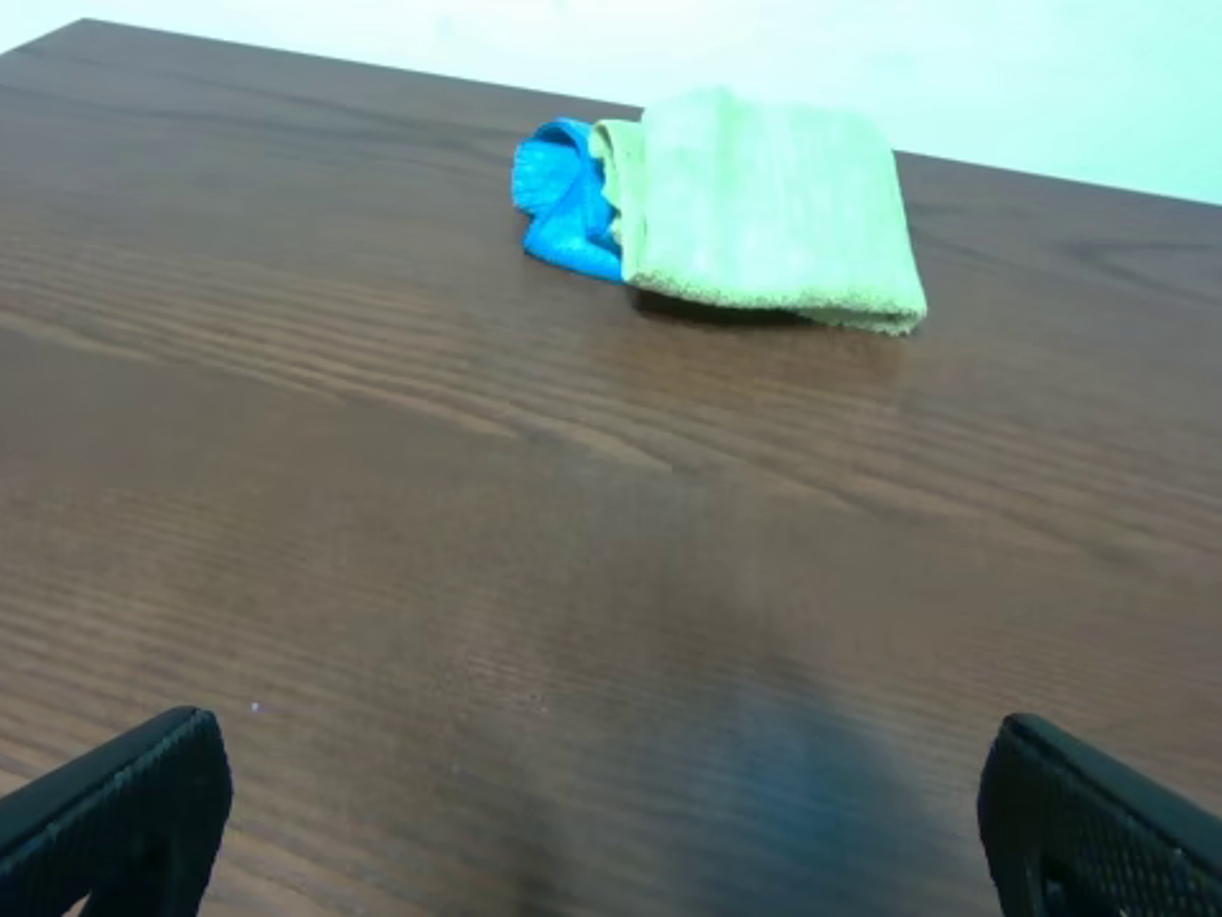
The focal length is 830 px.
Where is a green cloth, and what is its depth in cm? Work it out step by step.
Position in the image: (752, 189)
Opposite edges: (606, 179), (905, 227)
Size in the image = √((905 - 606)² + (227 - 179)²) = 303 px
Physical size ≈ 14.3 cm
Distance = focal length · physical size / size in the image = 830 · 14.3 / 303 = 39.2 cm
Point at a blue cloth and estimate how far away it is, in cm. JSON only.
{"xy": [558, 199], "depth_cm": 42.5}
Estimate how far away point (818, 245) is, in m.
0.38
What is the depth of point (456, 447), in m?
0.33
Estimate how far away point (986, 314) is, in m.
0.42
